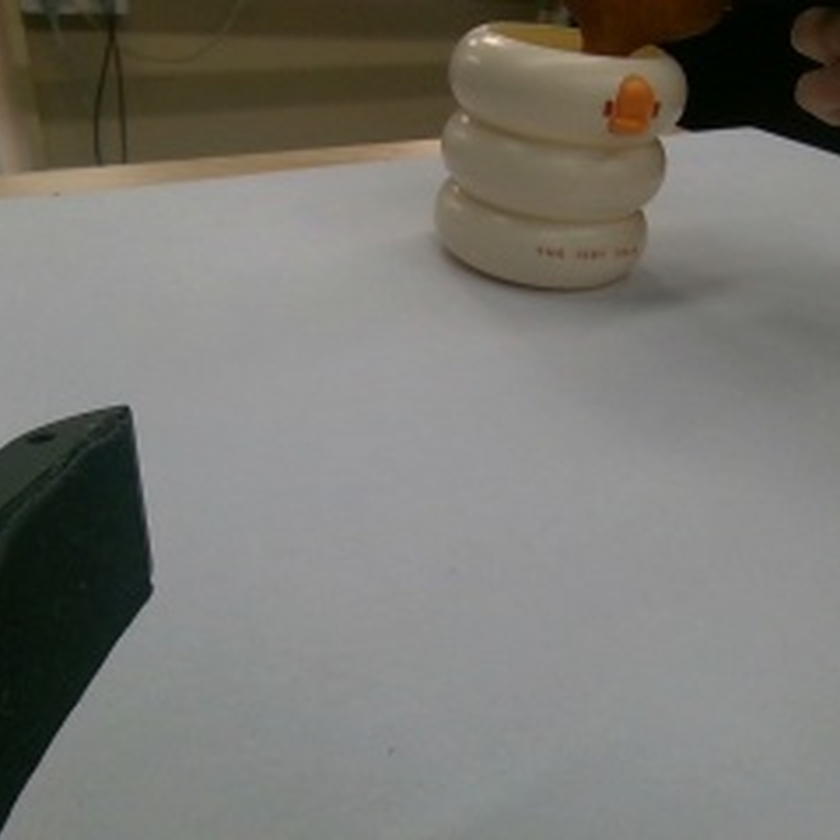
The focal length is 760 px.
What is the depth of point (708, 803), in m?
0.15
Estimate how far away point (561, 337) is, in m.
0.32
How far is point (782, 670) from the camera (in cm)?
18.4
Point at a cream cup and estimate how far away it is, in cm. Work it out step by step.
Location: (558, 96)
Endpoints: (454, 62), (680, 111)
Apparent span = √((680 - 454)² + (111 - 62)²) = 231 px
Actual span ≈ 9.6 cm
Depth = focal length × actual span / apparent span = 760 × 9.6 / 231 = 31.6 cm
